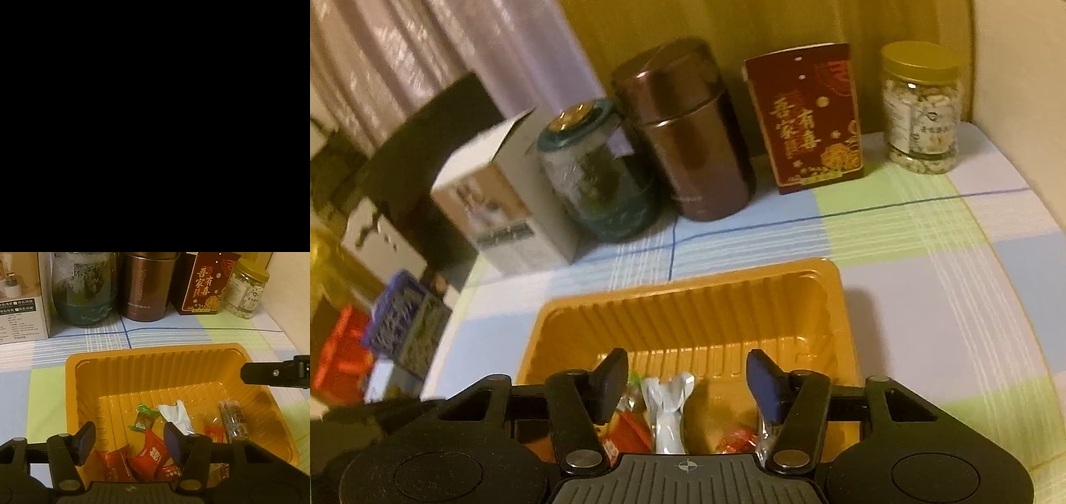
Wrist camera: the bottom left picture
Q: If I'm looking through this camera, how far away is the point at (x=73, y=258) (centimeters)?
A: Depth: 26.2 centimeters.
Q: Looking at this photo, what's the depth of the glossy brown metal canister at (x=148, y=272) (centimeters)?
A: About 33.3 centimeters.
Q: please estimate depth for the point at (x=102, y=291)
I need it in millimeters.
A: I'd say 322 millimeters.
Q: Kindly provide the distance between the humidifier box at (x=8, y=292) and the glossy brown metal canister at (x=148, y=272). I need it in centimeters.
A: It's about 23.8 centimeters.
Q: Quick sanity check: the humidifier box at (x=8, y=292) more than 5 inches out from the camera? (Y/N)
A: Y
